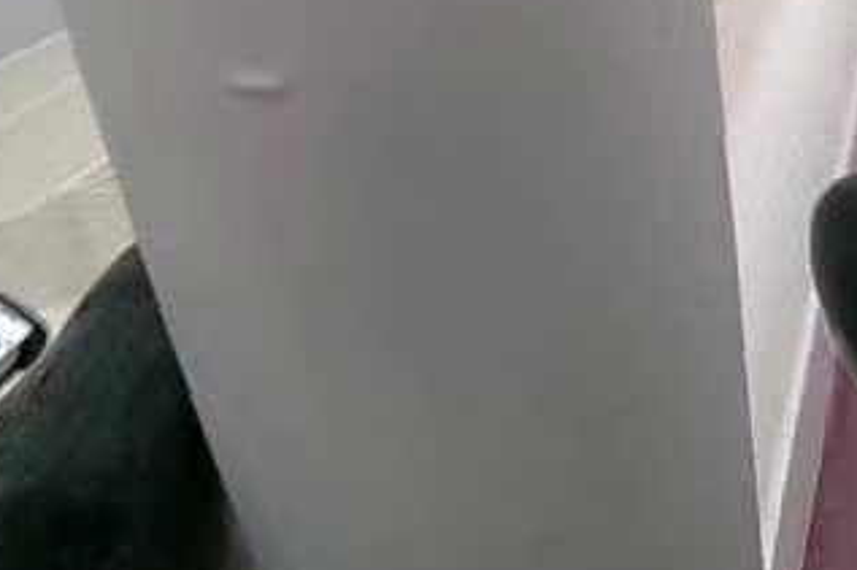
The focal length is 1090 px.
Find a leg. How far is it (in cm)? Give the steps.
Position in the image: (401, 74)
Endpoints: (105, 134), (716, 78)
Span in the image = sqrt((716 - 105)**2 + (134 - 78)**2) = 614 px
Physical span ~ 3.6 cm
Depth = focal length * physical span / span in the image = 1090 * 3.6 / 614 = 6.4 cm
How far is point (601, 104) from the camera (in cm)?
6.0
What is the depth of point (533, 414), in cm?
6.4
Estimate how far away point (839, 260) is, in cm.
9.8
